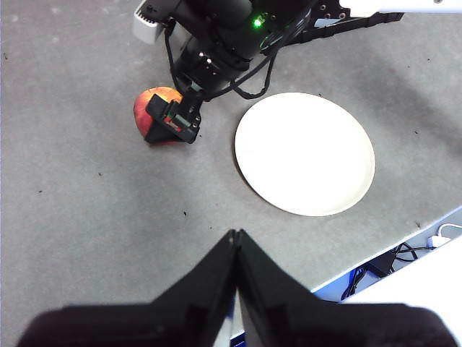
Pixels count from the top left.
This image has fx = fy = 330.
1. Where would you grab the apple, its left or right side, to pull it in toward the middle of the image?
[A] right [B] left
[A]
2. Suppose two copies of the cream-yellow plate at (304, 153) slid sideways at the same speed in opposite directions. Which way, left or right, is the one that exits the photo first going?
[A] left [B] right
[B]
